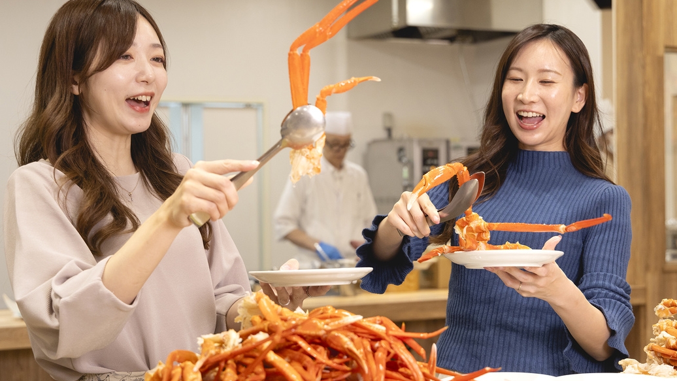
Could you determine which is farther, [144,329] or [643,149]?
[643,149]

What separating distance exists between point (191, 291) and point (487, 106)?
926mm

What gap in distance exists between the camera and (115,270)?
3.64 feet

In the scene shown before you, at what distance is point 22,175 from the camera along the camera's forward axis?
52.7 inches

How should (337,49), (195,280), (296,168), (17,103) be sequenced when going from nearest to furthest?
1. (296,168)
2. (195,280)
3. (17,103)
4. (337,49)

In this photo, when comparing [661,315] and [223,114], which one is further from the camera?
[223,114]

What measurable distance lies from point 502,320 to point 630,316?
27cm

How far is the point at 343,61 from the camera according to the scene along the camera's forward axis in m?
6.27

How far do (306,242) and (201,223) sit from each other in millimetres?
4088

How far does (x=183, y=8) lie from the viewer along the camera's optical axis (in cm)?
564

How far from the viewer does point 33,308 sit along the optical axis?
116 centimetres

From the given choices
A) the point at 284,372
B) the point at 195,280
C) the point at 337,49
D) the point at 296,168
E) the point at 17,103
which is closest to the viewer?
the point at 284,372

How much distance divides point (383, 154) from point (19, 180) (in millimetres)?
4988

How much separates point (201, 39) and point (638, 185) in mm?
3639

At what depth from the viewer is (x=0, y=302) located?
15.6 ft

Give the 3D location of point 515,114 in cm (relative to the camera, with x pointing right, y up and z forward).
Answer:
(43, 19, 176)

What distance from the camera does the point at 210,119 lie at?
5.72 metres

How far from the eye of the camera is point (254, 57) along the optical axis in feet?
19.3

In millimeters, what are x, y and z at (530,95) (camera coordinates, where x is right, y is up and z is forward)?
(458, 226, 1713)

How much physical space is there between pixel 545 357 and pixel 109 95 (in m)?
1.08

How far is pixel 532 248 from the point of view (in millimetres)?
1664

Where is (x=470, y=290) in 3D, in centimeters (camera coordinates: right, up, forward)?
(31, -24, 170)

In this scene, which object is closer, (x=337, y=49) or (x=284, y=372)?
(x=284, y=372)
